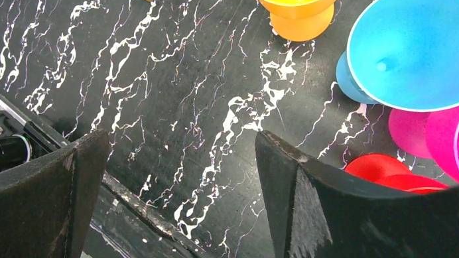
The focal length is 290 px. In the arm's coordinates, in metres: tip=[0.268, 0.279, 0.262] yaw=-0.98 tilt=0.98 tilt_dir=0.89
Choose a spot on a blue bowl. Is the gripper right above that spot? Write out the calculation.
Blue bowl: pixel (412, 37)
Where the gripper would land: (263, 122)
Offset right in the image ~ 0.142 m
Offset up in the image ~ 0.075 m
Image right, in the arm's axes = (cos(yaw), sin(yaw)) = (cos(-0.98), sin(-0.98)) = (0.557, -0.830)
Image up, in the arm's axes = (-sin(yaw), cos(yaw)) = (0.830, 0.557)
Move = offset right * image right + offset up * image up = 0.142 * (0.557, -0.830) + 0.075 * (0.830, 0.557) = (0.141, -0.076) m
Target = tip + move = (0.268, 0.279) + (0.141, -0.076) = (0.409, 0.203) m
Length of the move = sqrt(0.141**2 + (-0.076)**2) = 0.160 m
Lined up (within 0.02 m)? 0.160 >= 0.02, so no
